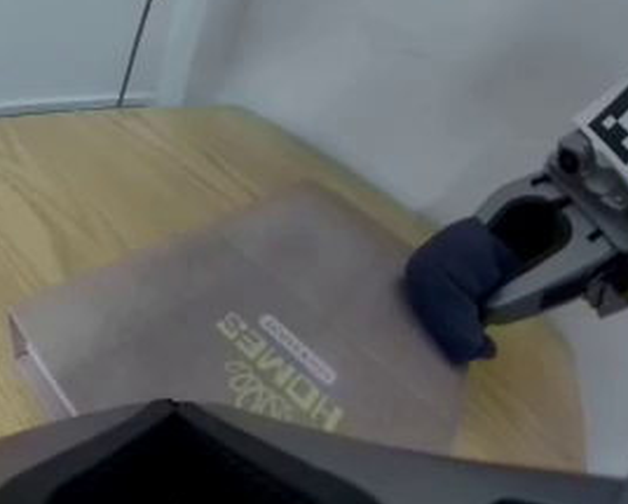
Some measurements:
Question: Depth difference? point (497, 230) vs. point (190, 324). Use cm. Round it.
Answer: 15 centimeters.

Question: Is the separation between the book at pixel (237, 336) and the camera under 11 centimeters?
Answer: No.

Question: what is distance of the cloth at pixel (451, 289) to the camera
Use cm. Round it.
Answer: 23 centimeters.

